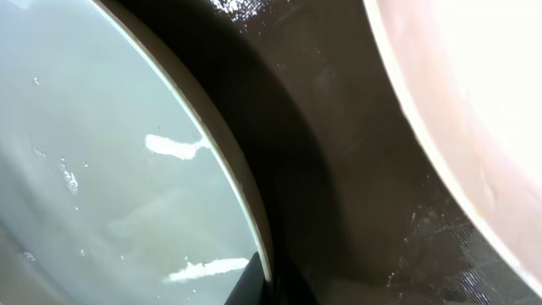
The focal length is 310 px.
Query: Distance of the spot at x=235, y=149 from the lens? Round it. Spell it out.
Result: eight centimetres
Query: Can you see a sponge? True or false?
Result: false
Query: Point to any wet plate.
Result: x=113, y=172
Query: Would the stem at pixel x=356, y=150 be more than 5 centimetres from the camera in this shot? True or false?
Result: not in frame
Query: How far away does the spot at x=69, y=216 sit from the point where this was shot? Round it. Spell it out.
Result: fourteen centimetres
